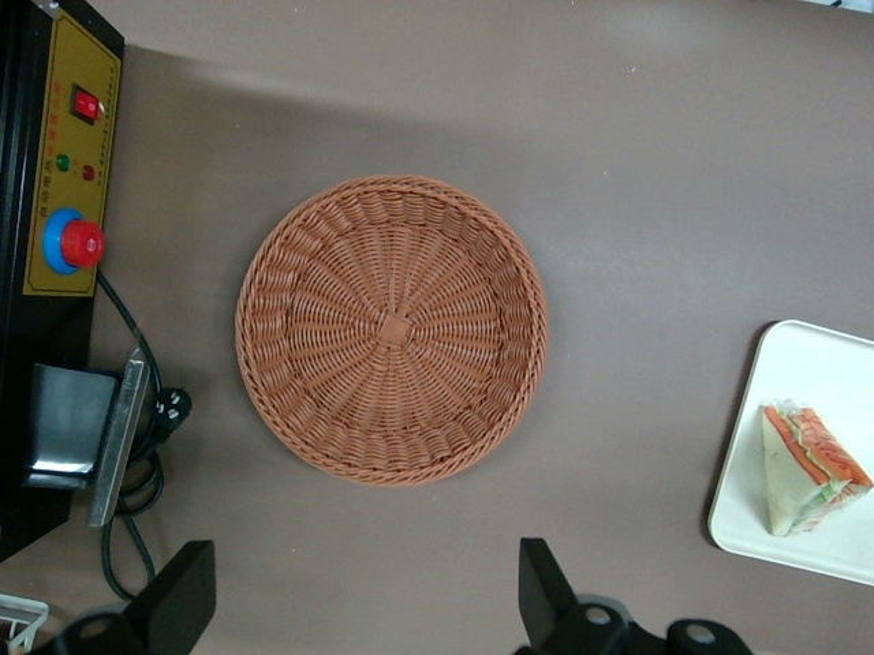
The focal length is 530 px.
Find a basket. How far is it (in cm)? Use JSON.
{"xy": [392, 306], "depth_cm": 53.7}
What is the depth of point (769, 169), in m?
0.569
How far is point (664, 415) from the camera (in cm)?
57.6
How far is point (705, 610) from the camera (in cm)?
59.1
